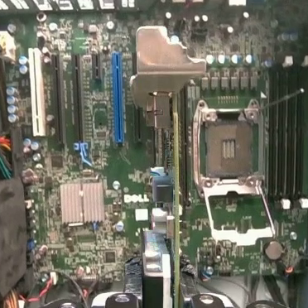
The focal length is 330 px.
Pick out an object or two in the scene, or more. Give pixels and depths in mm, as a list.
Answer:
- motherboard (93,138): 341 mm
- processor socket (231,145): 351 mm
- gpu (158,275): 122 mm

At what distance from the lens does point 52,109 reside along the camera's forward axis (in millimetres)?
336

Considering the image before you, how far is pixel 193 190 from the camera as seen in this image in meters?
0.350

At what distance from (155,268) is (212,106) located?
0.816ft

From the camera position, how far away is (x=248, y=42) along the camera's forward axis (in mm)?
349

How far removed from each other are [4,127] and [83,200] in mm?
110

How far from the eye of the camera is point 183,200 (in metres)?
0.347

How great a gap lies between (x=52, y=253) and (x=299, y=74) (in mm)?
323

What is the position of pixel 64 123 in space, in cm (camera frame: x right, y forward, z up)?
(-9.3, 33.6, 3.1)

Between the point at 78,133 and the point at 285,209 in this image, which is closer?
the point at 78,133

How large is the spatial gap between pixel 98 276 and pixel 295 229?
22.3cm

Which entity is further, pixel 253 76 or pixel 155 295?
pixel 253 76

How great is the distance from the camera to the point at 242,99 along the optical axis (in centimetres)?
35.1

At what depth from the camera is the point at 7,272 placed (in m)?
0.269

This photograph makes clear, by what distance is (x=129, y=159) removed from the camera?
13.56 inches

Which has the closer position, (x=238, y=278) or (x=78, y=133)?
(x=78, y=133)

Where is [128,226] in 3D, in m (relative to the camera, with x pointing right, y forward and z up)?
(-0.027, 0.347, -0.078)

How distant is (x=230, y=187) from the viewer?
13.55 inches
